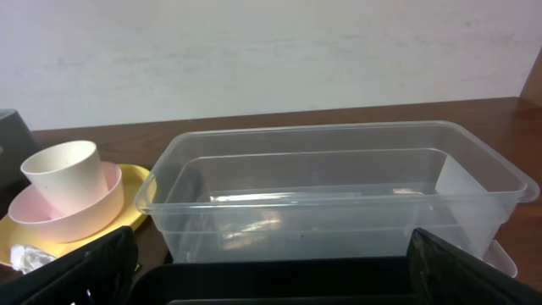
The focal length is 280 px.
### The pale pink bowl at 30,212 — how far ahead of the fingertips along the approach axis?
18.3 cm

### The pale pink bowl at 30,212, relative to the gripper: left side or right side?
left

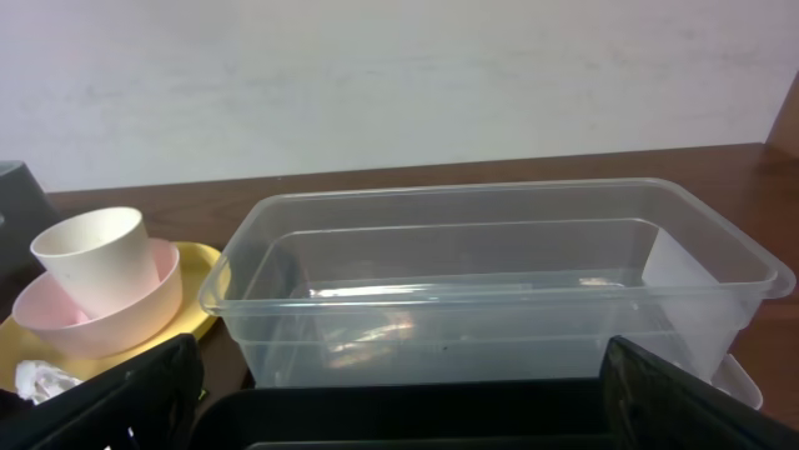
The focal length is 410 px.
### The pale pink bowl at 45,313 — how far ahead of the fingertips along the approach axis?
18.3 cm

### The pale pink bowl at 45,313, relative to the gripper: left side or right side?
left

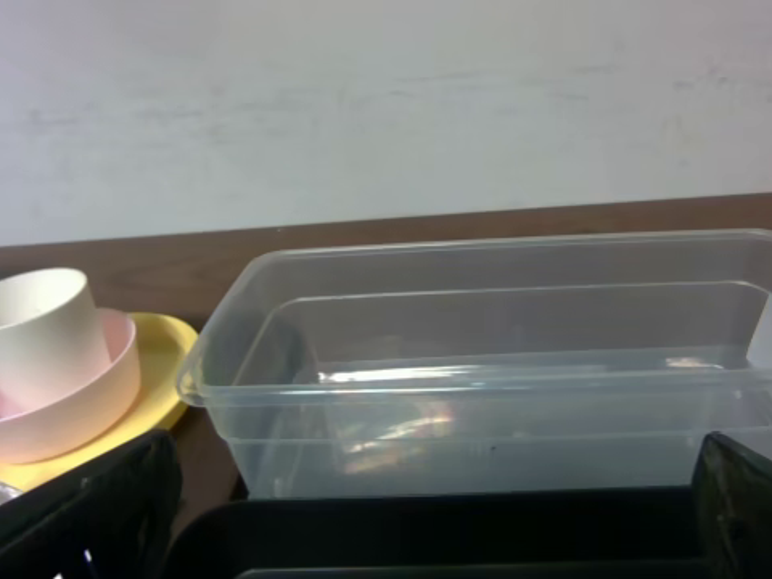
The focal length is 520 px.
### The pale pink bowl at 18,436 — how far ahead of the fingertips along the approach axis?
15.7 cm

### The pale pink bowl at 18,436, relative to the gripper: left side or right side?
left

